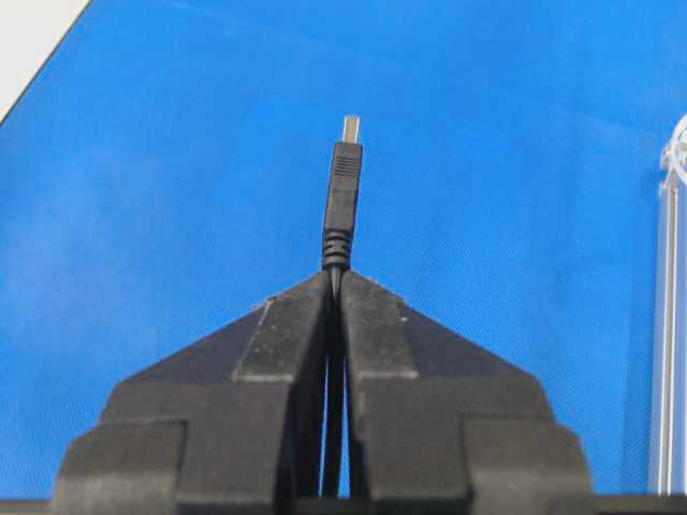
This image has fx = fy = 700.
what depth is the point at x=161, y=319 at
That's 27.7 centimetres.
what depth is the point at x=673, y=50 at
That's 36.5 centimetres.
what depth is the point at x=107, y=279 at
That's 28.5 centimetres.
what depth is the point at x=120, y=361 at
That's 26.7 centimetres.
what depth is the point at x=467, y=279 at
That's 29.1 centimetres.
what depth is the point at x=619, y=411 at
That's 26.3 centimetres.
